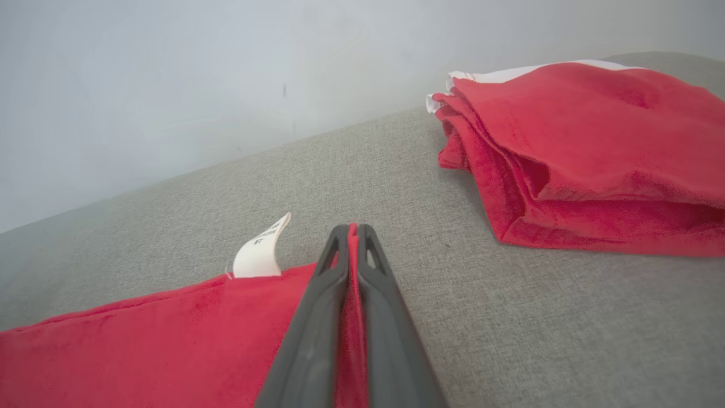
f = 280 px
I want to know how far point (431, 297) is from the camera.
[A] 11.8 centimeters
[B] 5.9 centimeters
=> A
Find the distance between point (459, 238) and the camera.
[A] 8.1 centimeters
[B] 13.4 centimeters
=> B
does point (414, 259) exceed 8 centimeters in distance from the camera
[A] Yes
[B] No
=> A
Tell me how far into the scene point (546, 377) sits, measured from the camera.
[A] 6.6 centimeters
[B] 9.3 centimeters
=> B
